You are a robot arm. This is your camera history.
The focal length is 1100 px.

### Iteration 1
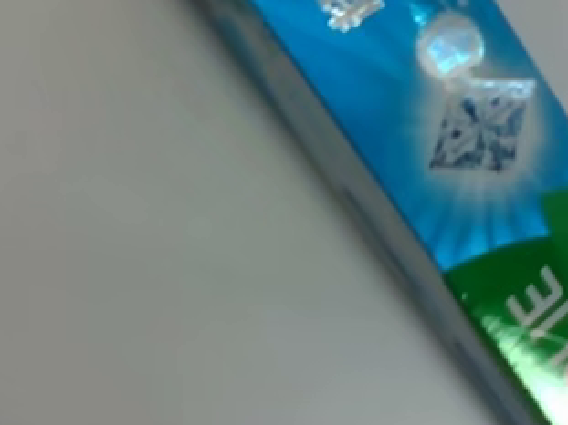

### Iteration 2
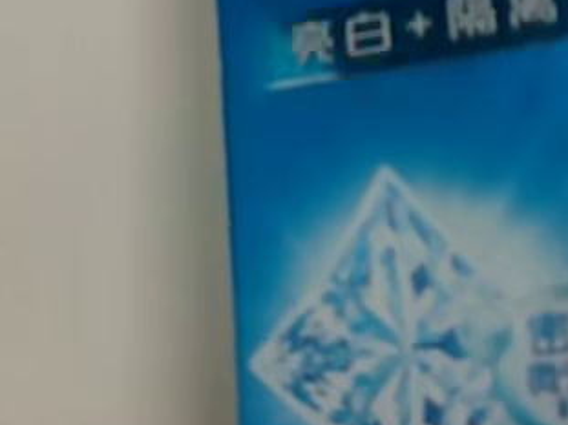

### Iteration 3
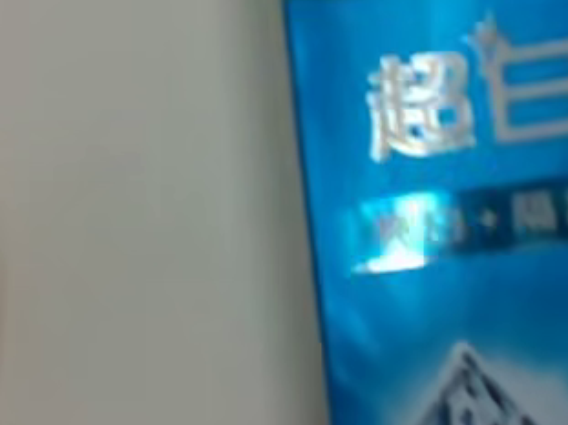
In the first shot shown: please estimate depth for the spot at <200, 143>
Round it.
32 cm
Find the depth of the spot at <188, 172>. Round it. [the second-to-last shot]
21 cm
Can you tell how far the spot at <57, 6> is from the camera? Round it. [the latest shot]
22 cm
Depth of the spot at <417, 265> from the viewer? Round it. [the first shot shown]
31 cm
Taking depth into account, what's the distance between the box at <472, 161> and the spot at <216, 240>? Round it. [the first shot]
8 cm
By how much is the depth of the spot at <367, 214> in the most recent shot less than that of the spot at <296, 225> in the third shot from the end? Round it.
16 cm
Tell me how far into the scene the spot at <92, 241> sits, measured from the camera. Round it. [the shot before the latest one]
22 cm
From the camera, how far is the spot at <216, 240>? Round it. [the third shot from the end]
32 cm
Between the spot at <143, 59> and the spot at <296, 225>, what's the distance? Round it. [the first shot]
6 cm
